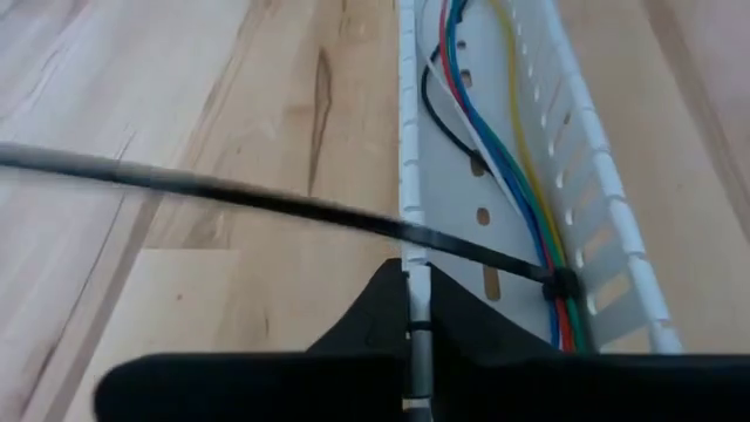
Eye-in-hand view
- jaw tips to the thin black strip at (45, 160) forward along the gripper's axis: 7 cm
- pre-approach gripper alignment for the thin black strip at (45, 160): 16 cm to the left, 2 cm up
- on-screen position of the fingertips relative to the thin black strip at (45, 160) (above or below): below
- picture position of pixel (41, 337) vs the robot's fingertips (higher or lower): lower
